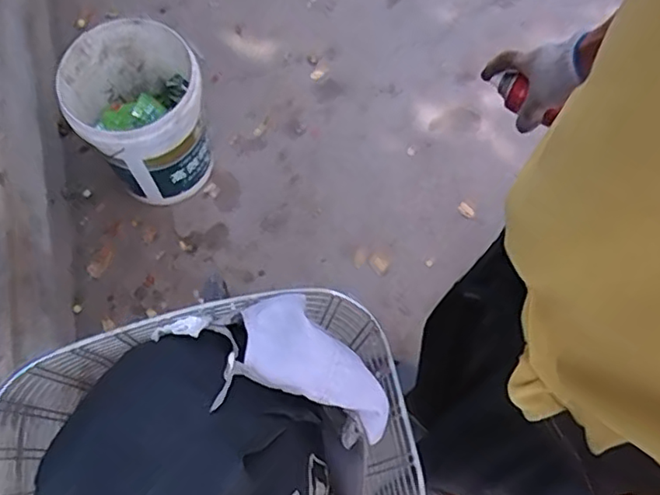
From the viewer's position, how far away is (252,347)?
0.48 m

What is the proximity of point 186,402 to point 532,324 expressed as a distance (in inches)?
10.88

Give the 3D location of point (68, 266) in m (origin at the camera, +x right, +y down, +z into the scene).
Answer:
(-0.654, 0.048, 1.461)

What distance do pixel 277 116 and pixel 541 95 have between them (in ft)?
3.32

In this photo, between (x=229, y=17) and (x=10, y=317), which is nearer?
(x=10, y=317)

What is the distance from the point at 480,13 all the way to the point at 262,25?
61.3 centimetres

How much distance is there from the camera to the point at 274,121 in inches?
64.00

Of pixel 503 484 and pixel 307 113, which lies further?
pixel 307 113

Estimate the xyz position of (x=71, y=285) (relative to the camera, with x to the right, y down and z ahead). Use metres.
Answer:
(-0.600, 0.089, 1.351)

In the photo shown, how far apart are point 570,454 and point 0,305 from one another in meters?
0.87

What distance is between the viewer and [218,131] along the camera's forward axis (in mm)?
1589

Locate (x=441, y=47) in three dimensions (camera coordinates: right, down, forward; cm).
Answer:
(30.2, -54.8, 173.5)

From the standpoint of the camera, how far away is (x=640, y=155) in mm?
258

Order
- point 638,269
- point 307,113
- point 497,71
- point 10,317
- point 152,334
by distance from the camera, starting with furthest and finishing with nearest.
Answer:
point 307,113
point 10,317
point 497,71
point 152,334
point 638,269

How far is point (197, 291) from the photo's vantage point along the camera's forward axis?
1423 mm

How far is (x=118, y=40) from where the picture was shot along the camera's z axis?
4.401 feet

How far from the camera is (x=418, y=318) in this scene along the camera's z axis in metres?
1.44

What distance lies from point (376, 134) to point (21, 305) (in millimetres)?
995

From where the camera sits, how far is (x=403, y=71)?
1.71 metres

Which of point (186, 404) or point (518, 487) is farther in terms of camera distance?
point (518, 487)

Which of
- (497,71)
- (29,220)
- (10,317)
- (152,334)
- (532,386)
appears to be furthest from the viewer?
(29,220)

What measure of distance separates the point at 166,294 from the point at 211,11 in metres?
0.84

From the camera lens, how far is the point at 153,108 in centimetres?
134.3
